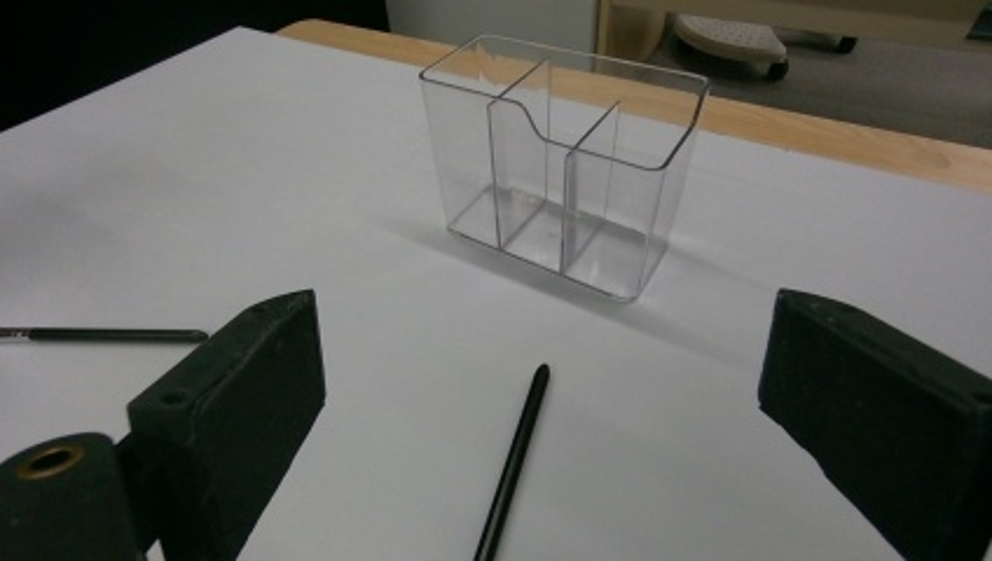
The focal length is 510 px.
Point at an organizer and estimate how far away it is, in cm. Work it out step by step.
Position in the image: (562, 125)
Endpoints: (521, 259), (571, 52)
Apparent size = √((571 - 521)² + (259 - 52)²) = 213 px
True size ≈ 11.4 cm
Distance = focal length · true size / apparent size = 510 · 11.4 / 213 = 27.3 cm
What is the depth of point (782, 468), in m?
0.207
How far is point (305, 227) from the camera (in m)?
0.335
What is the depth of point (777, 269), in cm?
28.2
